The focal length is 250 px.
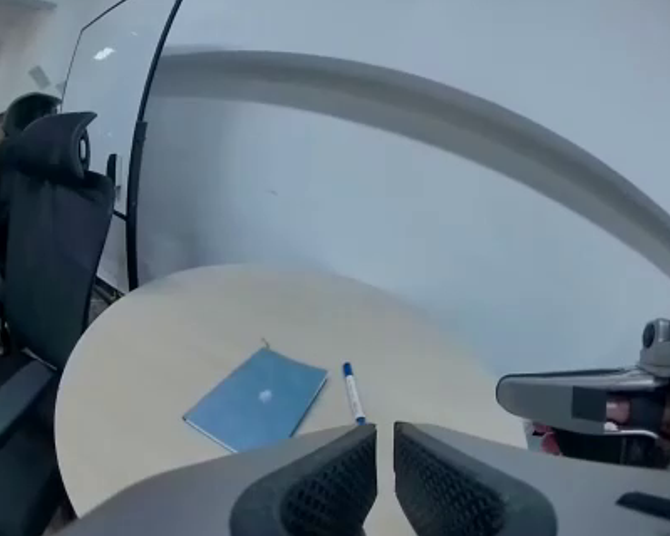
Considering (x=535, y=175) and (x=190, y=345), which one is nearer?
(x=190, y=345)

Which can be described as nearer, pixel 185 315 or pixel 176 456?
pixel 176 456

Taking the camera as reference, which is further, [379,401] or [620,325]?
[620,325]

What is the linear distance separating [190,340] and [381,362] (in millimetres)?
435

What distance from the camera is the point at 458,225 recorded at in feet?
2.93

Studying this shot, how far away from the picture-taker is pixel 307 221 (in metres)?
1.10

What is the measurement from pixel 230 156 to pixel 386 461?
4.260 feet

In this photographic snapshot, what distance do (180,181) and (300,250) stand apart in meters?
0.80

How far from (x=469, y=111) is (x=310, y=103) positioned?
617 millimetres

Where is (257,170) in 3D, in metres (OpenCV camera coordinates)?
(-0.351, -0.436, 1.122)

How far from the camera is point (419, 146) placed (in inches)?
34.73

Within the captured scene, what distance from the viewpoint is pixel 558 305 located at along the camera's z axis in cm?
80.0

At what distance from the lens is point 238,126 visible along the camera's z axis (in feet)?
3.63

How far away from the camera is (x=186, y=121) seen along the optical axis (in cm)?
119.5

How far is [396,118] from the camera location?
2.914 ft

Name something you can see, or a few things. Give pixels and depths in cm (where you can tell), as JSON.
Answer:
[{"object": "whiteboard", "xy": [126, 77]}, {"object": "notebook", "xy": [257, 397], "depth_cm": 40.3}]

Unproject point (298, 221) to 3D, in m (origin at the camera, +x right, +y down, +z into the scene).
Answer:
(-0.156, -0.199, 1.111)

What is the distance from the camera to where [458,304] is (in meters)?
0.95
